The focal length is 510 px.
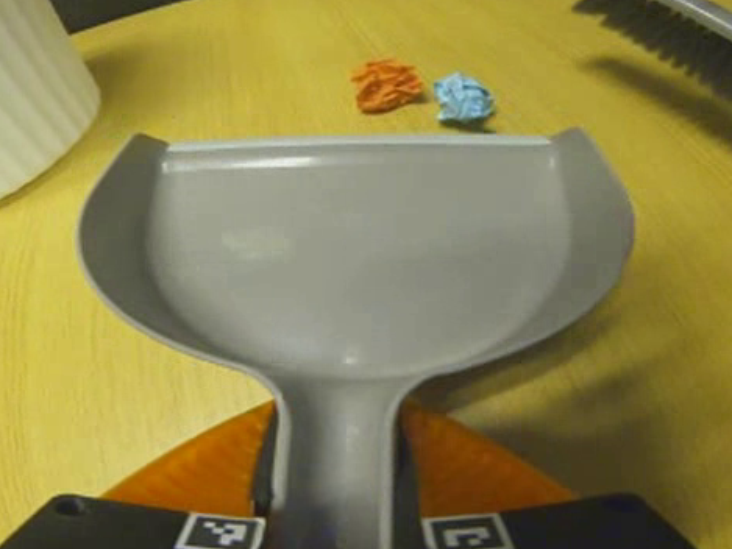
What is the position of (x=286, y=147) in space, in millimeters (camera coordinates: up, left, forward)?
(59, 33, 196)

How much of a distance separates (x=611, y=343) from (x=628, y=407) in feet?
0.09

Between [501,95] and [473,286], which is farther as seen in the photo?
[501,95]

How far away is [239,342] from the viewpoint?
0.16m

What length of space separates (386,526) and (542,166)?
16.6cm

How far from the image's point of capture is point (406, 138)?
19.8 cm

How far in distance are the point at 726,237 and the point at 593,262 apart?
9.9 cm

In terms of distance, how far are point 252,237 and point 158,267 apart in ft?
0.13

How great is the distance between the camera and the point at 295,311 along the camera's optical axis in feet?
0.56

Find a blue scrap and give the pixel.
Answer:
(465, 100)

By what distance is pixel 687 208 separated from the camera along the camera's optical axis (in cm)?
19.8

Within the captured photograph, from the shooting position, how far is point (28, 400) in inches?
6.67

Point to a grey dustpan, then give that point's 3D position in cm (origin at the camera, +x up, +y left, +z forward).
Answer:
(347, 242), at (1.3, 0.7, 18.2)

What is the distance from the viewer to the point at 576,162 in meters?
0.18

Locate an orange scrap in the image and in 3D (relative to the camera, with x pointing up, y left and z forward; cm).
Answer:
[386, 85], at (11.7, -1.2, 25.1)

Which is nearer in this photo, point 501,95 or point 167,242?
point 167,242

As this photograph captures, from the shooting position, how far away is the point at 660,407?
0.15 metres

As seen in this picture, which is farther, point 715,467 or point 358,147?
point 358,147

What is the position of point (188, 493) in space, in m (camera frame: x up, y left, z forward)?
(-0.053, 0.036, 0.089)

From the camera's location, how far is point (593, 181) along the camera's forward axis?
0.17 metres
